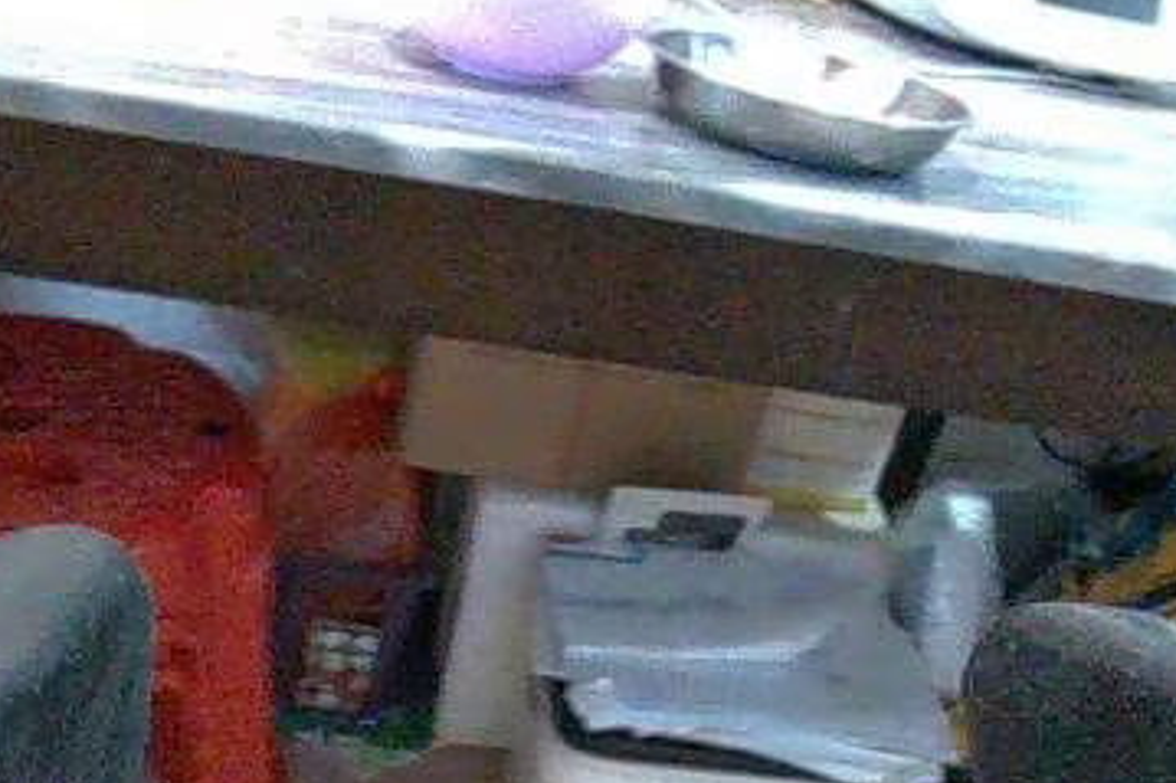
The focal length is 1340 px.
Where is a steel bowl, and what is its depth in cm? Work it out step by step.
Location: (823, 113)
Opposite edges: (659, 79), (952, 135)
Apparent size = sqrt((952 - 659)^2 + (135 - 79)^2) = 298 px
Physical size ≈ 13.0 cm
Distance from the camera = focal length * physical size / apparent size = 1340 * 13.0 / 298 = 58.5 cm
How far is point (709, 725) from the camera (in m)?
1.005
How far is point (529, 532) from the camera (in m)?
1.153
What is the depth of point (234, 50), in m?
0.591
